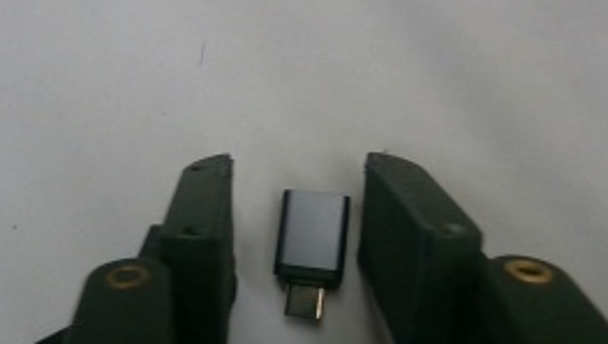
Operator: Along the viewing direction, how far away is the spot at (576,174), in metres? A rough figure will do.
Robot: I'd estimate 0.11 metres.
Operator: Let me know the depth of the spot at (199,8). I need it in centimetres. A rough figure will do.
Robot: 13 centimetres.
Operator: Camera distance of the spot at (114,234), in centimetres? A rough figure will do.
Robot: It's about 12 centimetres away.
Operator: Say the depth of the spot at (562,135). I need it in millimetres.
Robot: Close to 114 millimetres.
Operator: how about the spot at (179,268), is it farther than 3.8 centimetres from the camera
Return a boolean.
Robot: True
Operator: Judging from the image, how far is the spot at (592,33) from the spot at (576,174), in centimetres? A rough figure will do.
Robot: roughly 3 centimetres
